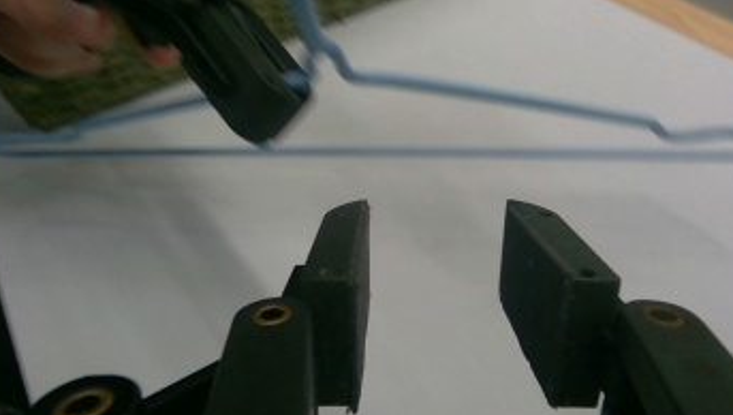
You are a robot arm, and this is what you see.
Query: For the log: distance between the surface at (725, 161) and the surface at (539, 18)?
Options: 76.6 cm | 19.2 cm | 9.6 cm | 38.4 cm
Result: 19.2 cm
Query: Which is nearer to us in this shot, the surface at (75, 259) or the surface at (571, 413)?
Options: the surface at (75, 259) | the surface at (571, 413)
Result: the surface at (571, 413)
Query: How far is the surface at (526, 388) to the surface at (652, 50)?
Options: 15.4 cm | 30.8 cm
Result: 30.8 cm
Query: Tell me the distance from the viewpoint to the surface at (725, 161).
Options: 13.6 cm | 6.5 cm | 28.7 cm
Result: 28.7 cm
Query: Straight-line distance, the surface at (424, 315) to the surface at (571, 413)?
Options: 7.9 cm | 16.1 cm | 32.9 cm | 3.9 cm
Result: 7.9 cm
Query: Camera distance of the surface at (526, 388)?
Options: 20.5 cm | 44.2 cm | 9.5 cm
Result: 20.5 cm
